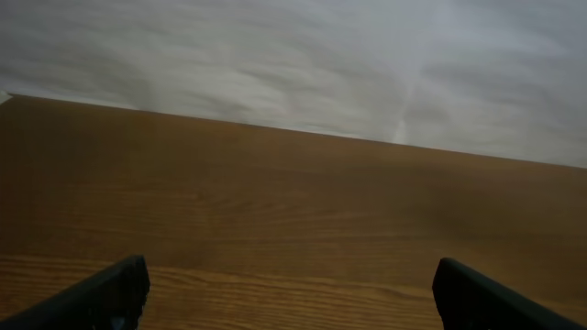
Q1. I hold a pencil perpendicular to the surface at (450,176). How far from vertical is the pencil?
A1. 0°

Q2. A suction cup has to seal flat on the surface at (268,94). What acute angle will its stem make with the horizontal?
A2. 1°

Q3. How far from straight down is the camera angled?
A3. 61°

